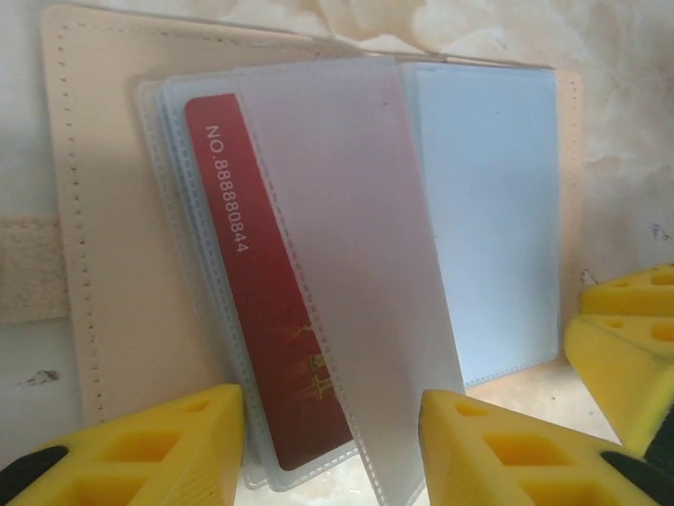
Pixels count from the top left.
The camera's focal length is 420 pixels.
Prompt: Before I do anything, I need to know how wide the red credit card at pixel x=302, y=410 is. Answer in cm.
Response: Approximately 1.4 centimeters

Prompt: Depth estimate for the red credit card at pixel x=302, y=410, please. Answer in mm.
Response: Approximately 96 millimeters

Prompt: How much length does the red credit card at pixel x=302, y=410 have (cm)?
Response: Approximately 8.6 centimeters

